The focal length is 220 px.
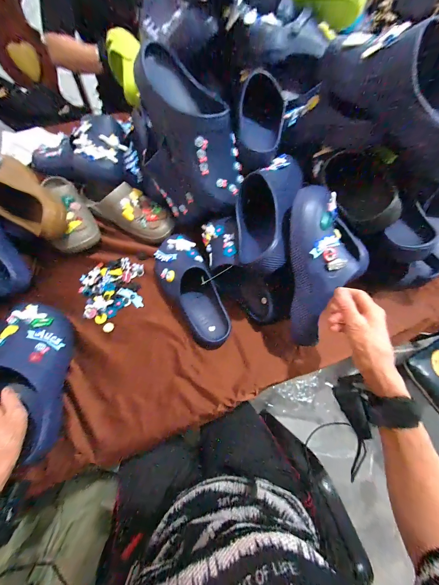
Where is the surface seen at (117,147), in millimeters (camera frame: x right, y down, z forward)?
(-259, -369, 566)

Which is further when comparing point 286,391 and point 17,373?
point 286,391

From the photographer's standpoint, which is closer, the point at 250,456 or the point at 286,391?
the point at 250,456

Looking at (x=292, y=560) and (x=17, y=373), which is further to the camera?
(x=17, y=373)

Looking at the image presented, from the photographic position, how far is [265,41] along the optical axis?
443 millimetres

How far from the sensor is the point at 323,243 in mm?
346

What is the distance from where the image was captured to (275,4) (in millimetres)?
477

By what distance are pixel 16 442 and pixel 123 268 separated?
0.37 m

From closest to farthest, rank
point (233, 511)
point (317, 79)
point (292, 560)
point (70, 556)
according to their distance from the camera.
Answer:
1. point (292, 560)
2. point (233, 511)
3. point (317, 79)
4. point (70, 556)

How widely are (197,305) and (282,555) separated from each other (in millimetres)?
373

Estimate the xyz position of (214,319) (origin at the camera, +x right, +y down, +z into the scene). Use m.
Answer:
(-0.012, 0.061, 0.491)

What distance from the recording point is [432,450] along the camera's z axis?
0.26 m

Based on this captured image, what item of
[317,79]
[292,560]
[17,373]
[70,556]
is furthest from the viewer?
[70,556]

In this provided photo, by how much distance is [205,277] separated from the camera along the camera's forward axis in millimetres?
471

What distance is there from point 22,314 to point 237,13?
0.74m

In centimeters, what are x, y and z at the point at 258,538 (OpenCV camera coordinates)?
(3.5, 22.6, 20.4)

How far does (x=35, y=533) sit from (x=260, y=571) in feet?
2.91

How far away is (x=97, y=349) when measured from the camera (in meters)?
0.46

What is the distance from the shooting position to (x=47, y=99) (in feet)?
3.59

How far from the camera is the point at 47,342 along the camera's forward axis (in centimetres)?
42.5

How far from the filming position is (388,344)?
0.29 m

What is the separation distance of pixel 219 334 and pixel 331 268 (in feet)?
0.83

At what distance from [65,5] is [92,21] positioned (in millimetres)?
85
